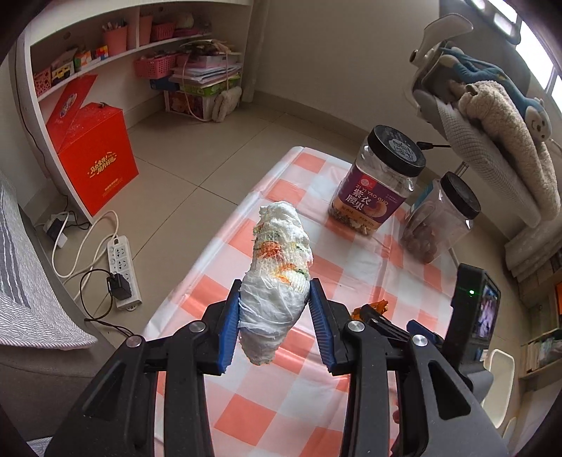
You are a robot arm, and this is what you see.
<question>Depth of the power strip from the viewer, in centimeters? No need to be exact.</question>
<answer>47</answer>
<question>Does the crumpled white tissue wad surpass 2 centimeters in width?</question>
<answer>yep</answer>
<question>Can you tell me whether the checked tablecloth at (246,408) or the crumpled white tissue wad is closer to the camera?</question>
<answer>crumpled white tissue wad</answer>
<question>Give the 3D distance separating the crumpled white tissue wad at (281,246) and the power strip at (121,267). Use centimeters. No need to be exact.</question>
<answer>55</answer>
